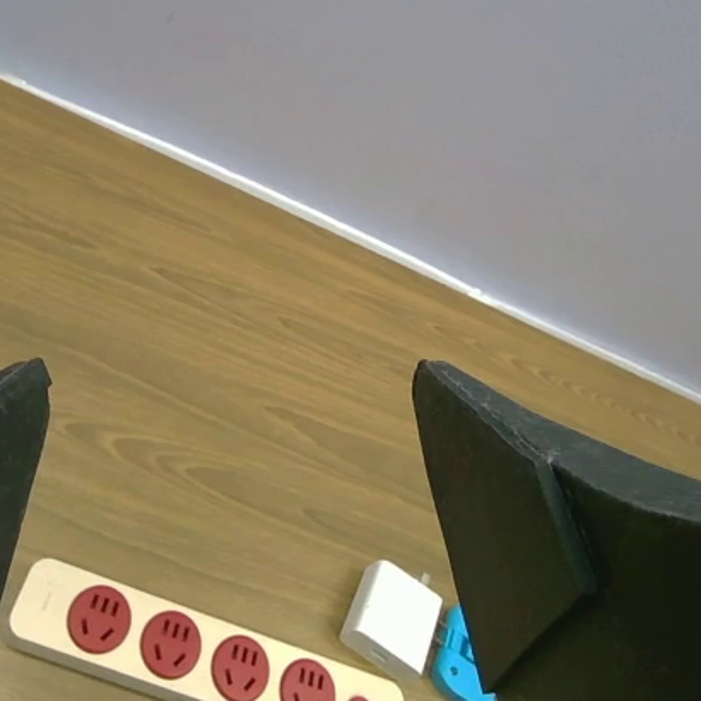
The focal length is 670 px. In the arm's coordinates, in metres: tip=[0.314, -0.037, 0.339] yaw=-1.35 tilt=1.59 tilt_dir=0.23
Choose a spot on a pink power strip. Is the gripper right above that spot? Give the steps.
Pink power strip: at (103, 628)
Going straight down, the gripper lands at: (36, 671)
Gap right in the picture ≈ 0.030 m
Gap up in the picture ≈ 0.019 m
Picture right, in the arm's axes = (cos(yaw), sin(yaw)) = (cos(-1.35), sin(-1.35)) = (0.219, -0.976)
Picture up, in the arm's axes = (-sin(yaw), cos(yaw)) = (0.976, 0.219)
Move = gap right × picture right + gap up × picture up = 0.030 × (0.219, -0.976) + 0.019 × (0.976, 0.219) = (0.025, -0.025) m
Target = tip + move = (0.314, -0.037) + (0.025, -0.025) = (0.339, -0.062) m
Distance to move = √(0.025² + (-0.025)²) = 0.035 m
Lined up (within 0.02 m)? 0.035 ≥ 0.02, so no
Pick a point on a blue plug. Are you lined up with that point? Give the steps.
Blue plug: at (455, 674)
Going straight down, the gripper lands at: (36, 671)
Gap right in the picture ≈ 0.279 m
Gap up in the picture ≈ 0.015 m
Picture right, in the arm's axes = (cos(yaw), sin(yaw)) = (cos(-1.35), sin(-1.35)) = (0.219, -0.976)
Picture up, in the arm's axes = (-sin(yaw), cos(yaw)) = (0.976, 0.219)
Move = gap right × picture right + gap up × picture up = 0.279 × (0.219, -0.976) + 0.015 × (0.976, 0.219) = (0.076, -0.269) m
Target = tip + move = (0.314, -0.037) + (0.076, -0.269) = (0.390, -0.306) m
Distance to move = √(0.076² + (-0.269)²) = 0.280 m
Lined up (within 0.02 m)? 0.280 ≥ 0.02, so no
